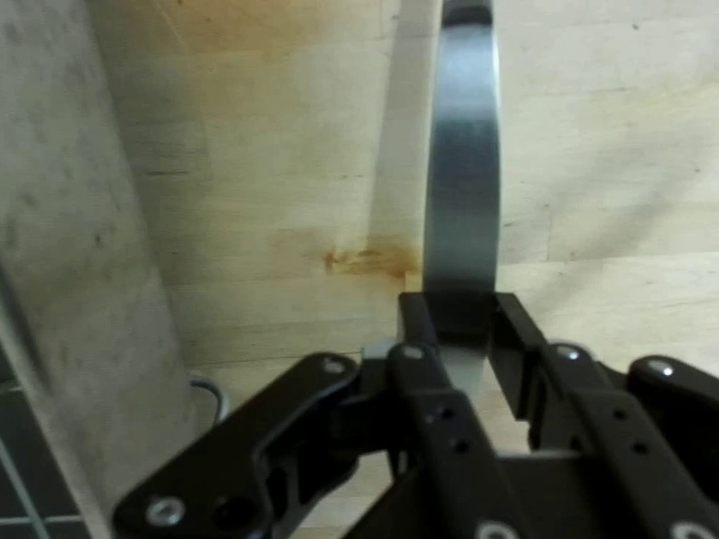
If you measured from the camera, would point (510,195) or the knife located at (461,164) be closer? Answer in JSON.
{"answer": "knife located at (461,164)"}
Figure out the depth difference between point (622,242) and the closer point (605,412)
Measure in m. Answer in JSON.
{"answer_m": 0.136}
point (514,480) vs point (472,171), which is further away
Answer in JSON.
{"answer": "point (472,171)"}
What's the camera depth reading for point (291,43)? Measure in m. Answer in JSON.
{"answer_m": 0.196}
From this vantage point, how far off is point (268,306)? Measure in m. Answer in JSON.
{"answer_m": 0.247}
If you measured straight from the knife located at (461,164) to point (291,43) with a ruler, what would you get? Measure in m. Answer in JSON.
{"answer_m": 0.089}
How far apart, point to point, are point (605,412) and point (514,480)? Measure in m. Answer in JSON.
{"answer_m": 0.022}
